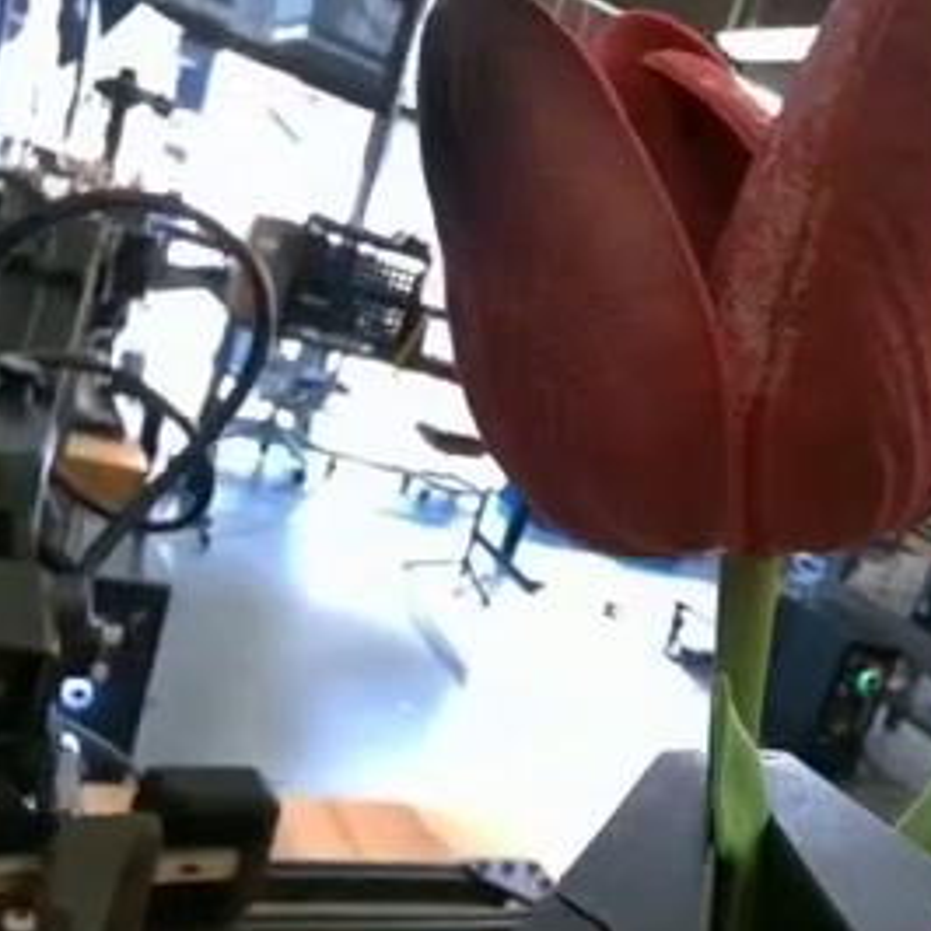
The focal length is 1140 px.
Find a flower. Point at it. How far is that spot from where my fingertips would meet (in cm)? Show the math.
Where the fingertips would meet: pixel (747, 808), depth ~ 10.9 cm
Flower: pixel (750, 288), depth ~ 8.5 cm
Forward = object depth - fingertip depth = 8.5 - 10.9 = -2.4 cm
Right of the fingertips ~ -0.2 cm
Down from the fingertips ~ -4.3 cm
Straight-line distance = sqrt(forward**2 + right**2 + down**2) = sqrt((-2.4)**2 + (-0.2)**2 + (-4.3)**2) = 4.9 cm
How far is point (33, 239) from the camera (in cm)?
49.0
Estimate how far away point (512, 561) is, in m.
4.928
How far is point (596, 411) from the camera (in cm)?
8.9
